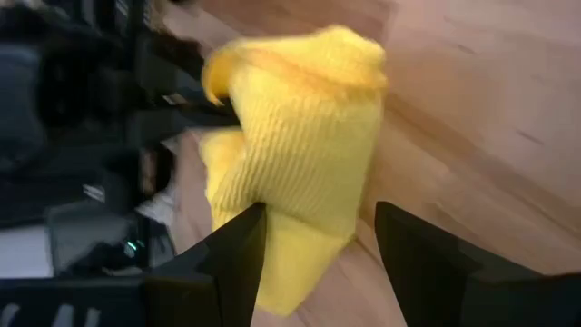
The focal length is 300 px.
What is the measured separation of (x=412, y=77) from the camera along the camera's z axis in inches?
4.29

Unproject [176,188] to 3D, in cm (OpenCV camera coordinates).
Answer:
(-16.4, 3.2, 40.6)

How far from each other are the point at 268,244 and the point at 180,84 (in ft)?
0.435

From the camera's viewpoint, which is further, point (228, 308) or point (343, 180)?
point (343, 180)

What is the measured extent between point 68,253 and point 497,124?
188.8 cm

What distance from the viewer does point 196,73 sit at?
195mm

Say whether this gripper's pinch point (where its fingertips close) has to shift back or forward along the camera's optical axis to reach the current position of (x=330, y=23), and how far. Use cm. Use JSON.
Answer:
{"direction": "forward", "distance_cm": 3.0}

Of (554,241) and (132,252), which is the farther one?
(132,252)

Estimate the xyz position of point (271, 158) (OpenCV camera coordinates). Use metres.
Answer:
(-0.008, -0.002, 0.102)

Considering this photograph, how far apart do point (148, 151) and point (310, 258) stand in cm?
14.5

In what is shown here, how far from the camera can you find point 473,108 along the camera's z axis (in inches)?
3.68

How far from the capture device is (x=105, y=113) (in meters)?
0.174

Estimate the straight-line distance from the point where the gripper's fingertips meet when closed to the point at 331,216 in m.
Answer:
0.010

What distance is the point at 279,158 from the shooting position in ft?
0.336

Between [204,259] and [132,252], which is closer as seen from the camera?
[204,259]

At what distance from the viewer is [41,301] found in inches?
1.39

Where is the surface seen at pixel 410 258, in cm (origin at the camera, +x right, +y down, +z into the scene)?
(3.1, 2.5, 7.9)

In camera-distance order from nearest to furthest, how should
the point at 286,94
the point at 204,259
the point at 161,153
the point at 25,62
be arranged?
the point at 204,259 < the point at 286,94 < the point at 25,62 < the point at 161,153

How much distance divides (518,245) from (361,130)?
60 millimetres

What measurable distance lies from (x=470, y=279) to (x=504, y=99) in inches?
2.30

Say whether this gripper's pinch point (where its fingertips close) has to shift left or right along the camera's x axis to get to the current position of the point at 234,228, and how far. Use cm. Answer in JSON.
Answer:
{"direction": "left", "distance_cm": 2.7}

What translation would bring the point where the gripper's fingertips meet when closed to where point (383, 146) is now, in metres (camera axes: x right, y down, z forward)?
(0.026, -0.026, 0.014)

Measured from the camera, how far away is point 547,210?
3.19 inches

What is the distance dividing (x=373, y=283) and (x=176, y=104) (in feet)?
0.528

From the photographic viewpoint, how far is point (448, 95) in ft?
0.326

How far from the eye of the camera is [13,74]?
0.448 feet

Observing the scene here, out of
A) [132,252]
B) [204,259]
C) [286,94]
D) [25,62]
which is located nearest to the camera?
[204,259]
